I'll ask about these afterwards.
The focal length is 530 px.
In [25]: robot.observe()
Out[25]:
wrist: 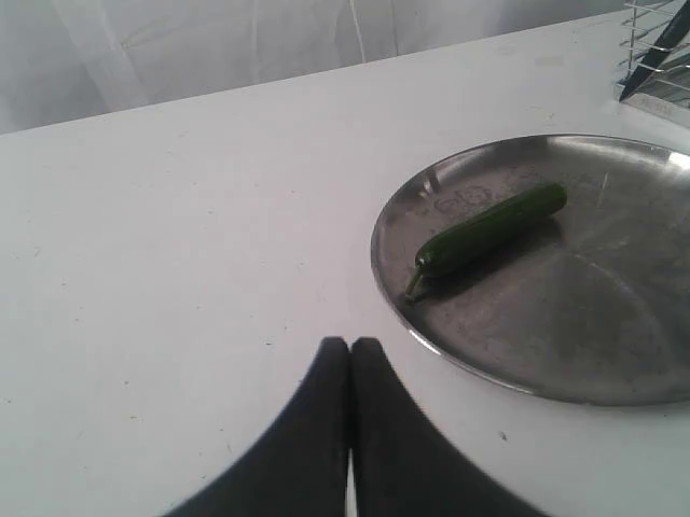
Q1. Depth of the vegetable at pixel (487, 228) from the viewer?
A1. Approximately 309 mm.

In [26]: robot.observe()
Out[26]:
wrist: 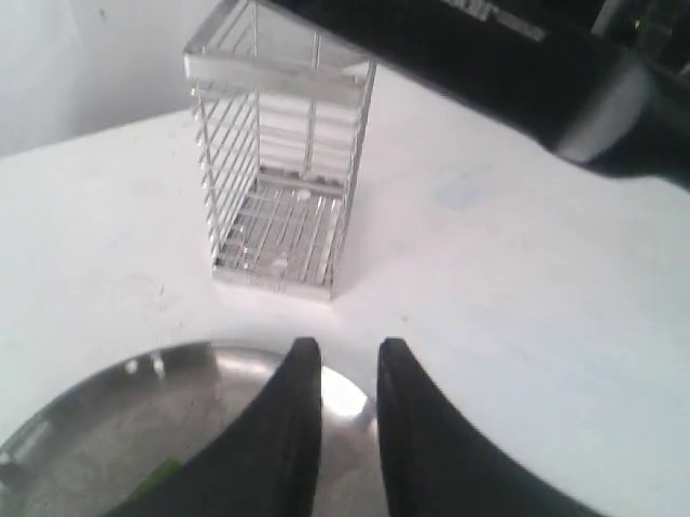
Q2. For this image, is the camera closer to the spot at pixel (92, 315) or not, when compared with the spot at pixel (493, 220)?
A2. Yep.

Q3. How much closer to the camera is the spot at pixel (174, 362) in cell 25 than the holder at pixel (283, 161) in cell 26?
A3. 241 mm.

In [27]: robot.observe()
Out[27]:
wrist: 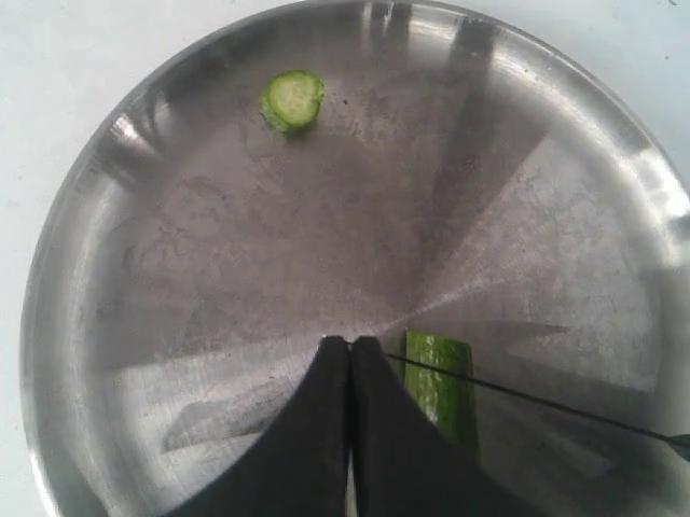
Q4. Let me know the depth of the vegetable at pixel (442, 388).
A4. Approximately 184 mm.

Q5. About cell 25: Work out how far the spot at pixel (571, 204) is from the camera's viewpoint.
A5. Approximately 351 mm.

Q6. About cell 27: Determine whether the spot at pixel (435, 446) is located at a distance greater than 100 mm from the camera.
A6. Nope.

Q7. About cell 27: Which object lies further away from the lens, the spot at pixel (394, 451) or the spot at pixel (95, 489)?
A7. The spot at pixel (95, 489).

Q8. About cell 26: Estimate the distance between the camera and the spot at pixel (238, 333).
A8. Approximately 381 mm.

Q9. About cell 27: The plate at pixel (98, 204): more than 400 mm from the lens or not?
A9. Nope.

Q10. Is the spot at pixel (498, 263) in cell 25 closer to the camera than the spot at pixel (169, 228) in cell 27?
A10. Nope.

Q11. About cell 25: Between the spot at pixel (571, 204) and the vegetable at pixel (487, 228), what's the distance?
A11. Approximately 80 mm.

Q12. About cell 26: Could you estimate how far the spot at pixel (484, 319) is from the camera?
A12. Approximately 411 mm.

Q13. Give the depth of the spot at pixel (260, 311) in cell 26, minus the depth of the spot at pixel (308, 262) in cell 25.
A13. 52 mm.

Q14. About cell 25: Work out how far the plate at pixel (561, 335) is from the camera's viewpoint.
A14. Approximately 266 mm.

